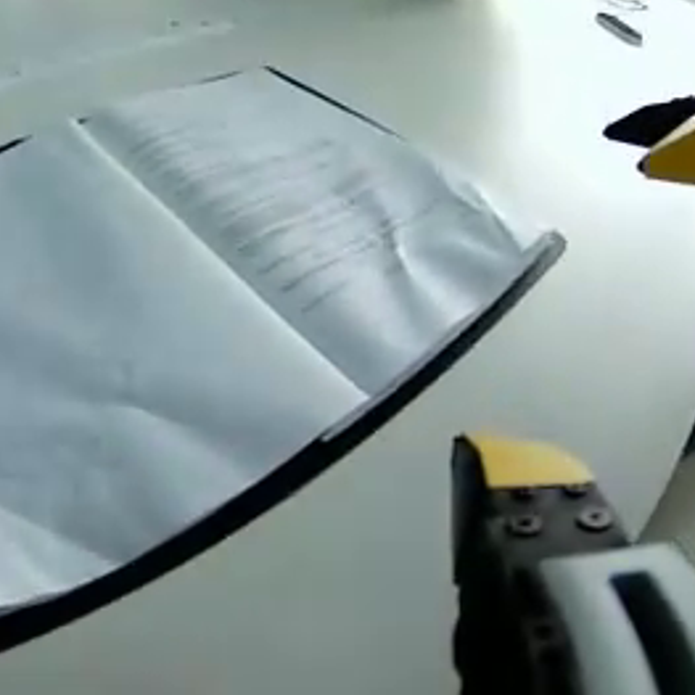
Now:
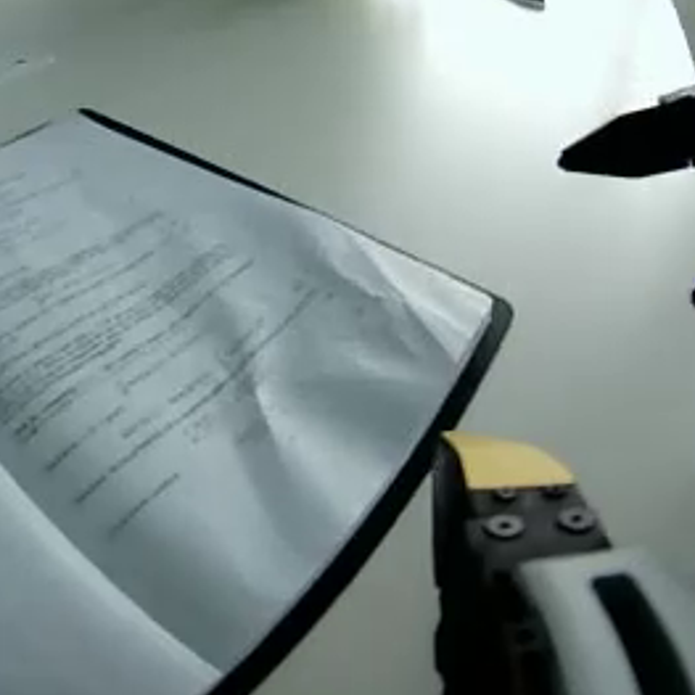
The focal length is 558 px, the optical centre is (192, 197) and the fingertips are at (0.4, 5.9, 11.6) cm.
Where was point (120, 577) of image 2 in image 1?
[308, 334]
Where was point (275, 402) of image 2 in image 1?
[409, 256]
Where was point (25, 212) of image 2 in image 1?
[231, 126]
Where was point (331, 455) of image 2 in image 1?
[444, 290]
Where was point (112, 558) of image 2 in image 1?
[304, 323]
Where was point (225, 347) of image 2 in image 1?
[377, 222]
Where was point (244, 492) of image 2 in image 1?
[388, 298]
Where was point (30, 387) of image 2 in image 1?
[250, 226]
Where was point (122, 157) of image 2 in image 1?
[300, 101]
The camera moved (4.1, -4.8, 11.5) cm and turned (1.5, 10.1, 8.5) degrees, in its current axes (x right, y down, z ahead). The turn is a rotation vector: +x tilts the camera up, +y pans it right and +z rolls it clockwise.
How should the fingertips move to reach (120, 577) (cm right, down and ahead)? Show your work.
Same point in image 1: (308, 334)
Lens distortion: too large to triangulate
Depth ≈ 13.6 cm
Right of the camera ≈ -2.1 cm
Down from the camera ≈ 11.2 cm
From the fingertips = (right, down, depth) - fingertips = (-2.1, 11.2, 13.6) - (0.4, 5.9, 11.6) = (-2.5, 5.3, 2.0) cm
If I closed now, would that point be between the fingertips? no
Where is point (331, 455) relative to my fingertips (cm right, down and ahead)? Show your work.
Same point in image 1: (444, 290)
Lens distortion: too large to triangulate
Depth ≈ 16.7 cm
Right of the camera ≈ 4.6 cm
Down from the camera ≈ 8.6 cm
From the fingertips = (right, down, depth) - fingertips = (4.6, 8.6, 16.7) - (0.4, 5.9, 11.6) = (4.2, 2.7, 5.1) cm
If I closed now, would that point be between the fingertips? no
